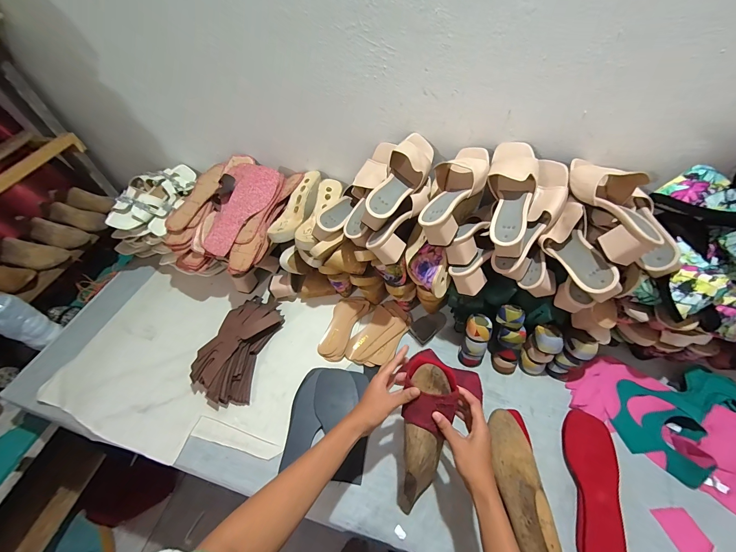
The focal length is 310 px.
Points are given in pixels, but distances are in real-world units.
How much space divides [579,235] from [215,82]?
3.175 ft

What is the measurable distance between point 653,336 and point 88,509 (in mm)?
1781

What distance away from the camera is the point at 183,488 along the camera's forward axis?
1230 millimetres

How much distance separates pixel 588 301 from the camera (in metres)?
0.56

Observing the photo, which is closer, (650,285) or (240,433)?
(650,285)

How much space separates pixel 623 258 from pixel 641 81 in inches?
11.20

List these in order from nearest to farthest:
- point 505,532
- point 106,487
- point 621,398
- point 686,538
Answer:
point 505,532, point 686,538, point 621,398, point 106,487

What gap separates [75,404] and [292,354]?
47.8 centimetres

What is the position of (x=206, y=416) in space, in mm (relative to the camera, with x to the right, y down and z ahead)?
(-347, 302, 668)

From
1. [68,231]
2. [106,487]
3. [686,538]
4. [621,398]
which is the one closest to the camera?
[686,538]

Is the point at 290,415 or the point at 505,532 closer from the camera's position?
the point at 505,532

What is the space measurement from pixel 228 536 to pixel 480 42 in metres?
0.76

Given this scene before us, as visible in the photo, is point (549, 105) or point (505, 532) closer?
point (505, 532)

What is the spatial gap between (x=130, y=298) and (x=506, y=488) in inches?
40.72

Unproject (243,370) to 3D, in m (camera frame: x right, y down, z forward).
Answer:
(-0.282, 0.214, 0.706)

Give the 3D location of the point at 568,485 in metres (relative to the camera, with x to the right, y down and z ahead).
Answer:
(0.360, 0.375, 0.558)

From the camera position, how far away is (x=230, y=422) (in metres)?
0.67

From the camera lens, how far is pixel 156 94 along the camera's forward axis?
0.85 m

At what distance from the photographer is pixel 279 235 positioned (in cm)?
71.0

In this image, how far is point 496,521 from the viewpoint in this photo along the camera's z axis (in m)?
0.39

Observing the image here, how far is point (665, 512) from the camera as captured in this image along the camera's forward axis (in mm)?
526

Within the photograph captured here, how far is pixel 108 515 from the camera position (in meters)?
1.13

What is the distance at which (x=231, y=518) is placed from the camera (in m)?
0.35
